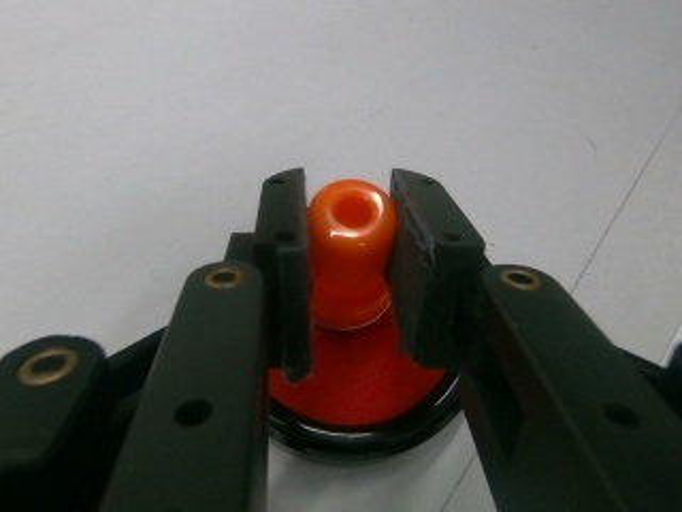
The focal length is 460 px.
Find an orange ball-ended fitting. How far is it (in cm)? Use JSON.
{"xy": [350, 208], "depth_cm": 9.7}
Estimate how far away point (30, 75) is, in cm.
18.1
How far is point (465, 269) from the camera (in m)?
0.08
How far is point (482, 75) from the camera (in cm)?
18.3
